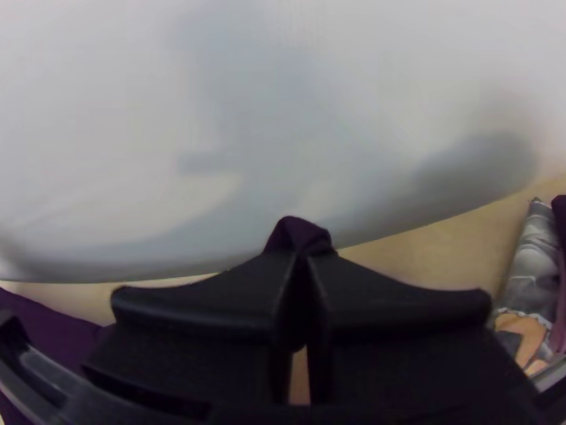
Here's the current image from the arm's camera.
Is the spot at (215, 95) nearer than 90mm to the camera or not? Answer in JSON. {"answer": false}
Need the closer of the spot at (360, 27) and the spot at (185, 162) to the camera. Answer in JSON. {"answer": "spot at (360, 27)"}
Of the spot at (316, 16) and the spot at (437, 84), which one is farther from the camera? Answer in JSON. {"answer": "spot at (437, 84)"}
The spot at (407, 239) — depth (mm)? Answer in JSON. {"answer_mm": 225}
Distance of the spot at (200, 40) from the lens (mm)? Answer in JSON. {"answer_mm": 130}
